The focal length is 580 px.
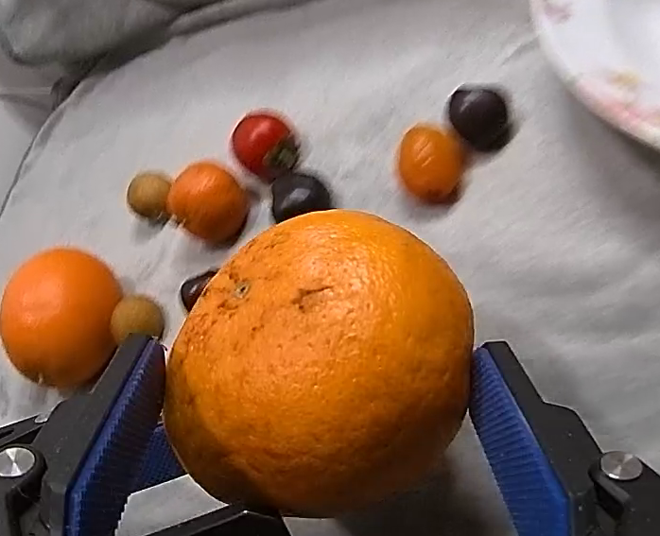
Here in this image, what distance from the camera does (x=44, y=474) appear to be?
0.246ft

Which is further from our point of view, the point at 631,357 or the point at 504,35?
the point at 504,35

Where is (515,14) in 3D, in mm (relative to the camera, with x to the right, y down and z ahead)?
(83, -109, 229)

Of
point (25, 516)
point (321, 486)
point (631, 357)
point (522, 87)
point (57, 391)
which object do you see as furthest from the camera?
point (57, 391)

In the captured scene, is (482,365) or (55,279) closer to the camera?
(482,365)

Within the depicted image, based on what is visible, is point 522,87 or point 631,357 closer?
point 631,357

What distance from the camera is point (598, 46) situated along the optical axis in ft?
0.565

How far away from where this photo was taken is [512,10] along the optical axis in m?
0.231

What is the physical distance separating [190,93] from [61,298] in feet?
0.567

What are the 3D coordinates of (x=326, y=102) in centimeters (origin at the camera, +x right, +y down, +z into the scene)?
(-0.1, -8.0, 27.6)

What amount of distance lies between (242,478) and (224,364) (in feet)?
0.074

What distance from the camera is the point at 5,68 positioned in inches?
18.61

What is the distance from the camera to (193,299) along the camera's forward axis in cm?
24.0

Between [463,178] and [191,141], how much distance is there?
18.5cm

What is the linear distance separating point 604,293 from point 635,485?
98 mm

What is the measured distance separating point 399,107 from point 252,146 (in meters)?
0.068

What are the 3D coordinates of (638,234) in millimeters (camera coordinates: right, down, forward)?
(94, -8, 160)

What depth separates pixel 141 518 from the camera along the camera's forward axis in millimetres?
213

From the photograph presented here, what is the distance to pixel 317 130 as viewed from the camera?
0.271 m

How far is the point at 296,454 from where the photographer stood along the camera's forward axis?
0.101 meters

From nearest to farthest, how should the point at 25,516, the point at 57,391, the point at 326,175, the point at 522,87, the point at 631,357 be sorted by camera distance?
the point at 25,516 → the point at 631,357 → the point at 522,87 → the point at 326,175 → the point at 57,391

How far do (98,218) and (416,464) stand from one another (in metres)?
0.305

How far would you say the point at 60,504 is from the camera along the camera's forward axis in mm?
69
